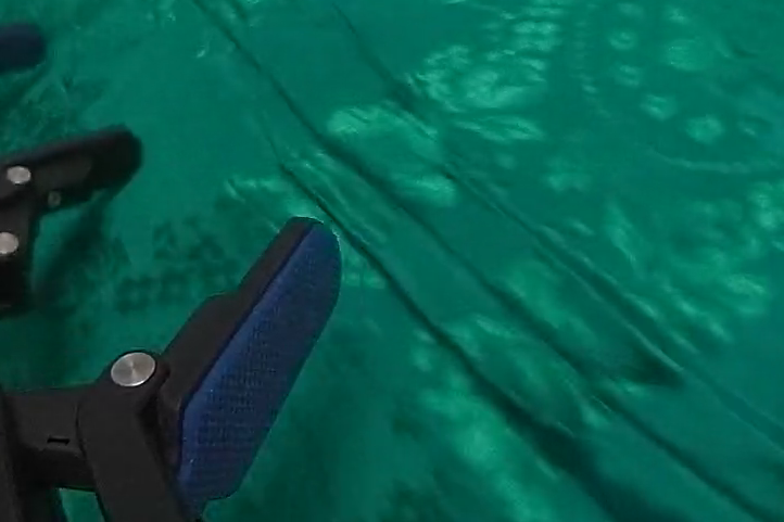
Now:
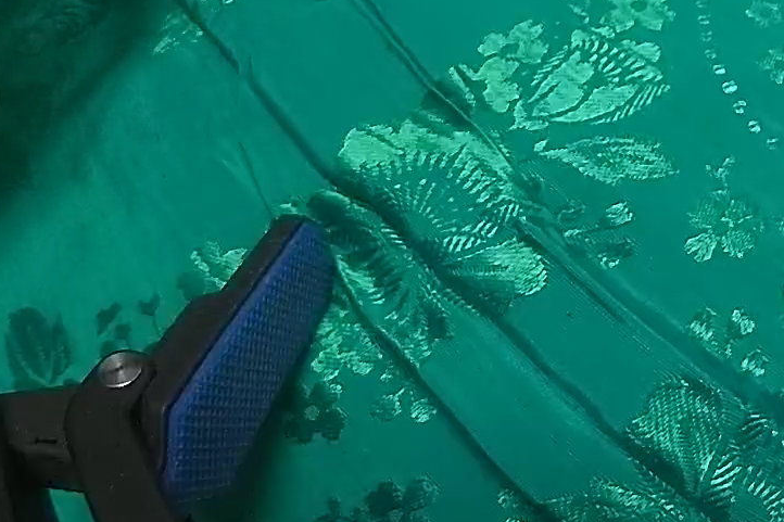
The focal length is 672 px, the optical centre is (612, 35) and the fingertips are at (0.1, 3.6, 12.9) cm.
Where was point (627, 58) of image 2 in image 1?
[523, 69]
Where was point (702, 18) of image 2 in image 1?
[579, 44]
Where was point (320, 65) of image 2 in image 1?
[318, 69]
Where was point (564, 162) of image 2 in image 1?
[473, 130]
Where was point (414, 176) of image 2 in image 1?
[377, 140]
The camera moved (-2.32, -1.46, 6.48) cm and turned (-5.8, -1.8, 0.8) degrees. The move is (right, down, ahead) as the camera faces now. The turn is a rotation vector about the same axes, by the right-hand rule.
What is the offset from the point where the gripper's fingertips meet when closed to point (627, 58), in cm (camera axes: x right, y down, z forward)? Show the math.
Match in image 1: (523, 69)
Lens distortion: small
Corrected for the turn = (523, 69) rotated by (5.8, 1.8, -0.8) degrees = (544, 2)
Disparity in x = 544 - 627 = -83 px
Pixels from centre = 544 - 612 = -68 px
Depth = (focal length · move right - pixels from centre · move ahead) / disparity = (672 · (-2.32) - (-68) · 6.48) / (-83) = (-1559.04 - (-440.64)) / (-83) = -1118.4 / (-83) = 13.5 cm
Right of the camera = (x - centre x) · depth / focal length = (627 - 612) · 13.5 / 672 = 0.3 cm
Down from the camera = (y - centre y) · depth / focal length = (58 - 35) · 13.5 / 672 = 0.5 cm
Offset = (right, down, depth) - fingertips = (0.3, 0.5, 13.5) - (0.1, 3.6, 12.9) = (0.2, -3.1, 0.6) cm
Would closing now pinch that exact spot? no
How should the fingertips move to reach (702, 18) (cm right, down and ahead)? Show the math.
Match in image 1: (579, 44)
Lens distortion: small
Corrected for the turn = (579, 44) rotated by (5.8, 1.8, -0.8) degrees = (600, -24)
Disparity in x = 600 - 702 = -102 px
Pixels from centre = 600 - 612 = -12 px
Depth = (focal length · move right - pixels from centre · move ahead) / disparity = (672 · (-2.32) - (-12) · 6.48) / (-102) = (-1559.04 - (-77.76)) / (-102) = -1481.28 / (-102) = 14.5 cm
Right of the camera = (x - centre x) · depth / focal length = (702 - 612) · 14.5 / 672 = 1.9 cm
Down from the camera = (y - centre y) · depth / focal length = (18 - 35) · 14.5 / 672 = -0.4 cm
Offset = (right, down, depth) - fingertips = (1.9, -0.4, 14.5) - (0.1, 3.6, 12.9) = (1.8, -4.0, 1.6) cm
Would closing now pinch that exact spot? no
